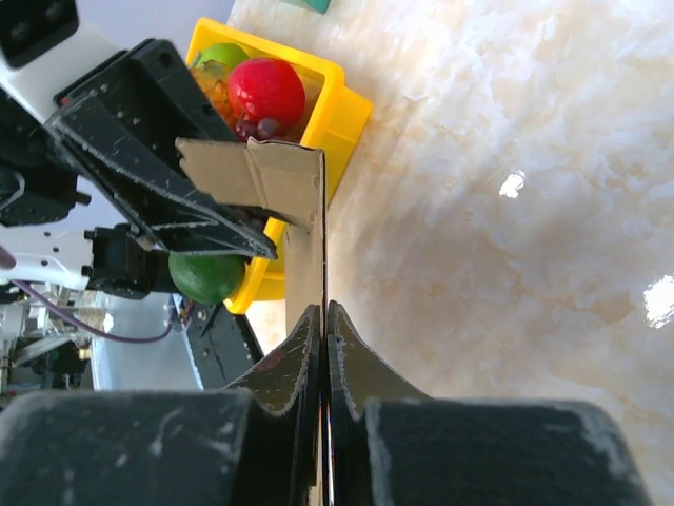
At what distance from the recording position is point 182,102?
0.720ft

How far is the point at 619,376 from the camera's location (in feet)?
0.703

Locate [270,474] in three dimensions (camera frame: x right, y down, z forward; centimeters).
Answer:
(-0.7, 2.1, 4.0)

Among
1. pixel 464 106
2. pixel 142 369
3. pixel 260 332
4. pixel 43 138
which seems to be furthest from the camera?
pixel 142 369

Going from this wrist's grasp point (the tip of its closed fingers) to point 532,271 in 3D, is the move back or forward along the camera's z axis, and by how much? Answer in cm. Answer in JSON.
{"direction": "forward", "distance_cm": 10.5}

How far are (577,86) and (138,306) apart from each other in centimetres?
79.5

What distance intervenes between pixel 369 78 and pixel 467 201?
0.170 meters

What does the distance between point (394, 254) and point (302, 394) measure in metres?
0.272

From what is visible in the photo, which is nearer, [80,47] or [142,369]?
[80,47]

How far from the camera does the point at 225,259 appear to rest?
37.5 centimetres

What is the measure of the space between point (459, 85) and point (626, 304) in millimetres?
190

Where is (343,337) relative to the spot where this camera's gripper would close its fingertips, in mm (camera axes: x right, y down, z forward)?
(6, 1, -40)

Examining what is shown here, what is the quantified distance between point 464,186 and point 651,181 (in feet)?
0.364

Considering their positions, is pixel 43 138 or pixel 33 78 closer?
pixel 33 78

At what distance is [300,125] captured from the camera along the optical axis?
42.4cm

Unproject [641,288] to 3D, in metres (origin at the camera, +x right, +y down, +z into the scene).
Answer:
(0.158, 0.016, 0.212)

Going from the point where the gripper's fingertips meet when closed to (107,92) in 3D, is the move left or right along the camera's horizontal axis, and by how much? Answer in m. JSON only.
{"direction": "left", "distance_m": 0.112}

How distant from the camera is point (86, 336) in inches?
37.23

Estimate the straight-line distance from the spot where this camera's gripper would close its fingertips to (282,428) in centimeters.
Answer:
10.6

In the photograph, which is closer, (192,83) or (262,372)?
(262,372)

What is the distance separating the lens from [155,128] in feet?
0.744

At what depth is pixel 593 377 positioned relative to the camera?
22.3cm

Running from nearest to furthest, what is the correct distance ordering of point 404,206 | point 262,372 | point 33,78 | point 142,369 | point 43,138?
point 262,372 → point 33,78 → point 43,138 → point 404,206 → point 142,369

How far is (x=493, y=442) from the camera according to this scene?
32mm

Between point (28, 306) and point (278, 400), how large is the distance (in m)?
0.984

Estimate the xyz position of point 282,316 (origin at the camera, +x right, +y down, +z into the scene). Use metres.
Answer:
(-0.058, 0.065, 0.446)

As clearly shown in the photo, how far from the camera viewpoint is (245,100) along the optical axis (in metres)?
0.394
